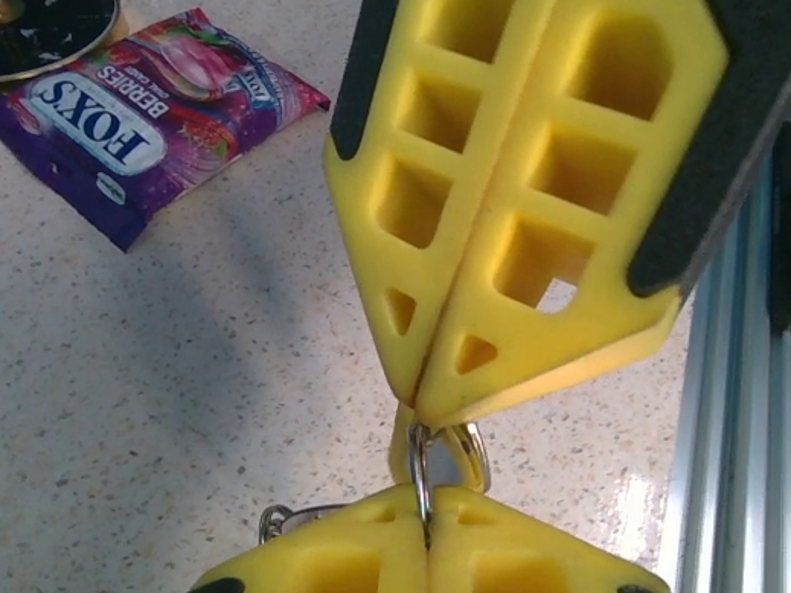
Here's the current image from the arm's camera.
- object width the purple snack packet: 0.15 m
- camera-to-purple snack packet distance: 0.34 m
- measured depth of the speckled tabletop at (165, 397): 0.28 m
